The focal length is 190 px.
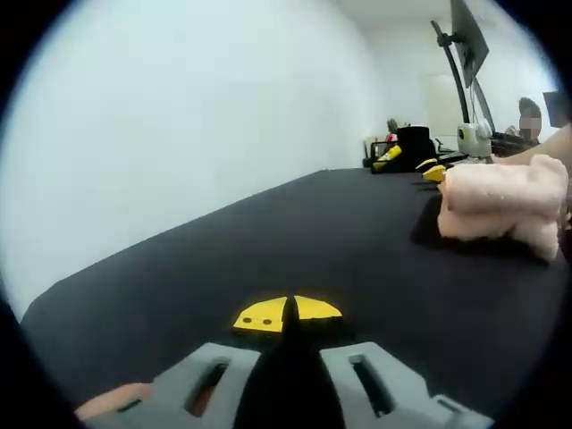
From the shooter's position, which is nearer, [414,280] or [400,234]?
[414,280]

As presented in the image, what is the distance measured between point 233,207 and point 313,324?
1.350 ft

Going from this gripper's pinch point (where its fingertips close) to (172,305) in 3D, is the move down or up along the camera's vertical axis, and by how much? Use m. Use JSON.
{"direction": "down", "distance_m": 0.026}

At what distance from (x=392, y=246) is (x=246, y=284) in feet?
0.436

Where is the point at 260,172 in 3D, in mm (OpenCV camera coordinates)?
(-94, -134, 584)

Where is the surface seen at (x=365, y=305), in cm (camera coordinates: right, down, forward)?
(4.6, 5.5, 10.0)

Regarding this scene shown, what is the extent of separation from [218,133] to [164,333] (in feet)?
1.605

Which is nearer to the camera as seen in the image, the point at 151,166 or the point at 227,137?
the point at 151,166

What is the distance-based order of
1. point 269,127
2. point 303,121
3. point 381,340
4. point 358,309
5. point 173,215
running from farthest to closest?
1. point 303,121
2. point 269,127
3. point 173,215
4. point 358,309
5. point 381,340

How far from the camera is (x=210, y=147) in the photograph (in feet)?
1.468

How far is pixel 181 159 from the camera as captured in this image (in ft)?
1.289

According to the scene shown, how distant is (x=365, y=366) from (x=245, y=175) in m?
0.546

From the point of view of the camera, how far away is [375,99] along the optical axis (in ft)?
4.765

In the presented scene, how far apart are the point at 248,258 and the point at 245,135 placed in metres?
0.450

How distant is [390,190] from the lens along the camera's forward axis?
1.076 feet

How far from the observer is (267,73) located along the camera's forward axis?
55.2 cm

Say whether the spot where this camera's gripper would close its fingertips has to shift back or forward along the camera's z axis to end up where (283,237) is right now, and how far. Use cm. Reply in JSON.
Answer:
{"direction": "forward", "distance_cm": 10.2}

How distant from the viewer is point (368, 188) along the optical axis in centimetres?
37.6

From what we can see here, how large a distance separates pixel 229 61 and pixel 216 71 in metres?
0.069

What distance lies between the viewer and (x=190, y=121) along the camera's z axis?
0.393 meters

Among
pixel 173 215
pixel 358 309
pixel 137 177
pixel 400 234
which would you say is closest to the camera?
pixel 358 309

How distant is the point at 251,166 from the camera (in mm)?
556

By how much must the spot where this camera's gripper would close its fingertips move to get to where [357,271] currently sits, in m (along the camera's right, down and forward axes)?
(0.054, -0.008, 0.011)

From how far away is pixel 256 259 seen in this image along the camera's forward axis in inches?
7.30

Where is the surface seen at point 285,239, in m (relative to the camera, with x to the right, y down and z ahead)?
(-0.006, 0.028, 0.217)

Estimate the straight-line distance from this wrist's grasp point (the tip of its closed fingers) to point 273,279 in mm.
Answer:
27

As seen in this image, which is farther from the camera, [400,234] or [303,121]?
[303,121]
